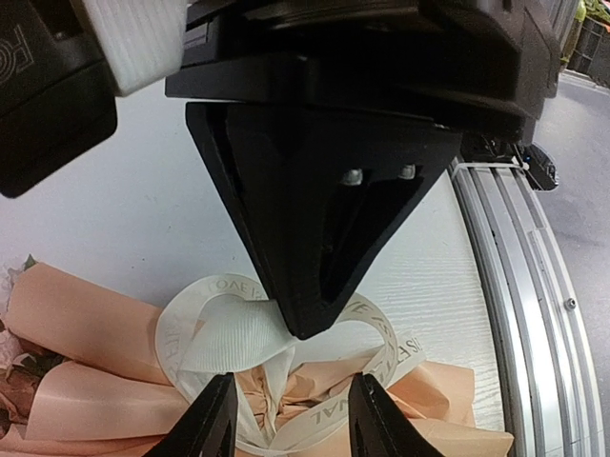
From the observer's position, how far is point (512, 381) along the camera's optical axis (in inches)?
7.67

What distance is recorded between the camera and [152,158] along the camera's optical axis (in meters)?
0.371

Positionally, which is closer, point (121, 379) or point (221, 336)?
point (221, 336)

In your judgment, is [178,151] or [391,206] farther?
[178,151]

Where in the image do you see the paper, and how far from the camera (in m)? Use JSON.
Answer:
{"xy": [85, 325], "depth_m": 0.166}

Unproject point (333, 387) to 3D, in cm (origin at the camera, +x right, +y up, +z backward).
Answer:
(2.1, -9.4, -16.8)

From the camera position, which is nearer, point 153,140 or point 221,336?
point 221,336

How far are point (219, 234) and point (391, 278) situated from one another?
16.0 centimetres

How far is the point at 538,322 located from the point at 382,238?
23.1 cm

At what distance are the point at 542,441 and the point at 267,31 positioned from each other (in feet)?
0.979

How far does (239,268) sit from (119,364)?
139 mm

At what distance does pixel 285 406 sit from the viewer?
0.167 metres

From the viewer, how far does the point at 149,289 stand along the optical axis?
26.7cm

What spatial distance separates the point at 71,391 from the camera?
12.0 centimetres

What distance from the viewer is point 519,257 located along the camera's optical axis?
252mm

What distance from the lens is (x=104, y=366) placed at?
0.151 m

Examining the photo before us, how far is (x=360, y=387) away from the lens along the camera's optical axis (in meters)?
0.083

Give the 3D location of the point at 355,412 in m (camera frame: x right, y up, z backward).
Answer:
(0.018, -0.058, -0.086)
